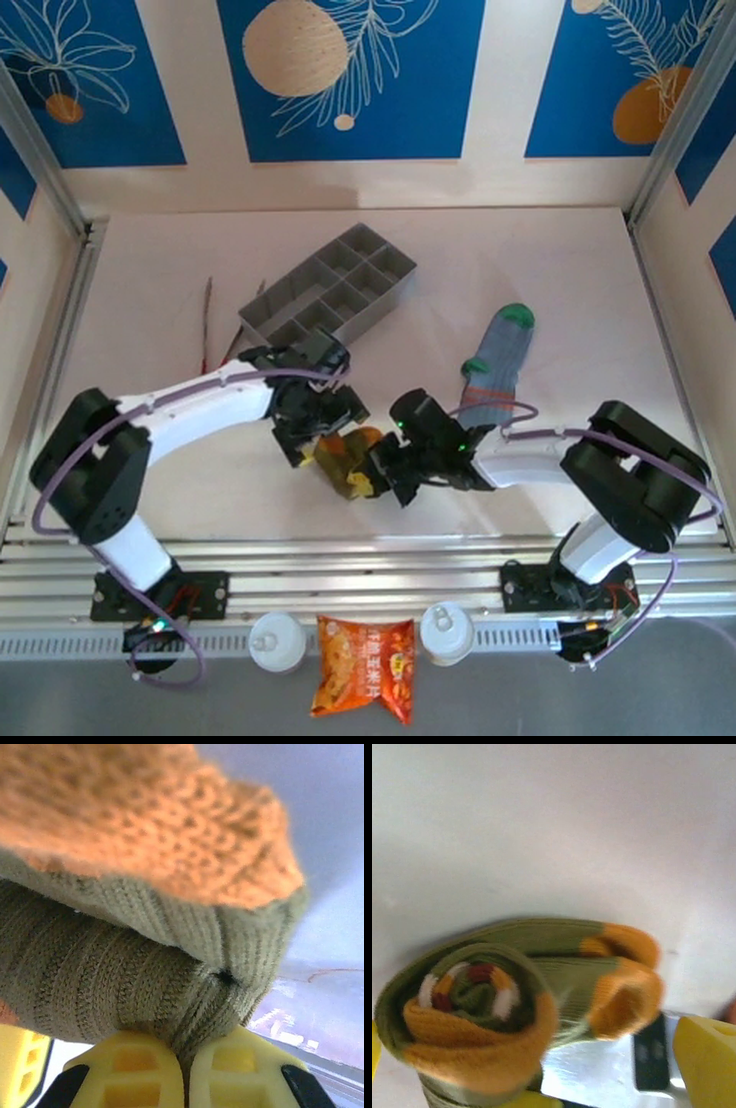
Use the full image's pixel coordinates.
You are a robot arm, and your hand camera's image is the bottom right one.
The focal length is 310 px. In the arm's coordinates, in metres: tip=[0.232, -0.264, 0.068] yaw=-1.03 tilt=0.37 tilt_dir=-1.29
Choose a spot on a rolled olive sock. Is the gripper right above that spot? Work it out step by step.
Rolled olive sock: at (504, 1005)
Spot straight below the gripper: (501, 979)
Error right in the picture ~ -0.001 m
Error up in the picture ~ -0.006 m
Picture right, in the arm's axes = (cos(yaw), sin(yaw)) = (cos(-1.03), sin(-1.03)) = (0.515, -0.857)
Picture up, in the arm's axes = (-sin(yaw), cos(yaw)) = (0.857, 0.515)
Move = error right * picture right + error up * picture up = -0.001 * (0.515, -0.857) + (-0.006) * (0.857, 0.515) = (-0.006, -0.002) m
Target = tip + move = (0.232, -0.264) + (-0.006, -0.002) = (0.226, -0.266) m
Distance to move = sqrt((-0.006)**2 + (-0.002)**2) = 0.006 m
Lined up (within 0.02 m)? 0.006 < 0.02, so yes
